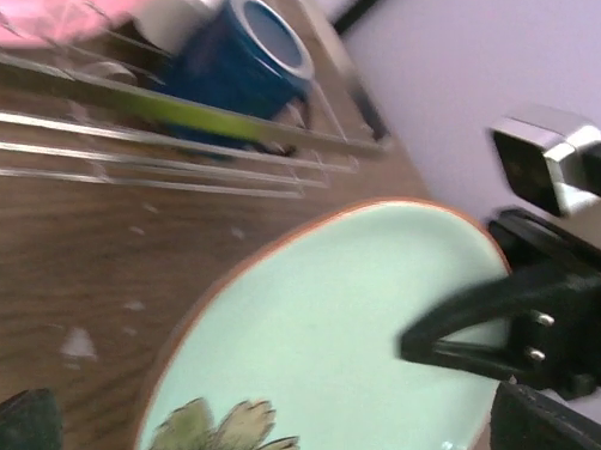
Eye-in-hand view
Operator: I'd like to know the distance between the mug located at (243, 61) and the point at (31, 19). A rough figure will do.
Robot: Approximately 13cm.
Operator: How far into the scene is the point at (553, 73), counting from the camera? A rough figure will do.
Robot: Looks like 69cm.
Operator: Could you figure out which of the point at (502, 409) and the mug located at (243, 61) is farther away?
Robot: It's the mug located at (243, 61).
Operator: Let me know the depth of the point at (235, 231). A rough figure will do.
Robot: Roughly 36cm.
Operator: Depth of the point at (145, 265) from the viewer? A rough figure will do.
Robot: Roughly 28cm.
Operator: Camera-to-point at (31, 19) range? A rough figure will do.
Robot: 27cm or so.
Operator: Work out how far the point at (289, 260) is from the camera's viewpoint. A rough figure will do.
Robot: Its depth is about 17cm.
